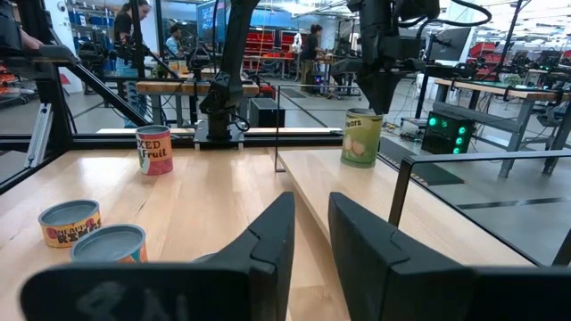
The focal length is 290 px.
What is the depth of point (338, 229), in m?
0.093
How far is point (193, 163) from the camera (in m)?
0.633
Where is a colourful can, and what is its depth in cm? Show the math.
Location: (113, 244)
Edge pixels: (76, 243), (144, 243)
Size in pixels = 144 - 76 = 68 px
Actual size ≈ 6.4 cm
Distance = focal length × actual size / size in pixels = 290 × 6.4 / 68 = 27.3 cm
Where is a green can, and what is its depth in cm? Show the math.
Location: (363, 123)
Edge pixels: (344, 135), (379, 140)
Size in pixels = √((379 - 344)² + (140 - 135)²) = 35 px
Actual size ≈ 6.3 cm
Distance = focal length × actual size / size in pixels = 290 × 6.3 / 35 = 52.2 cm
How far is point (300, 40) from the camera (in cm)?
415.9
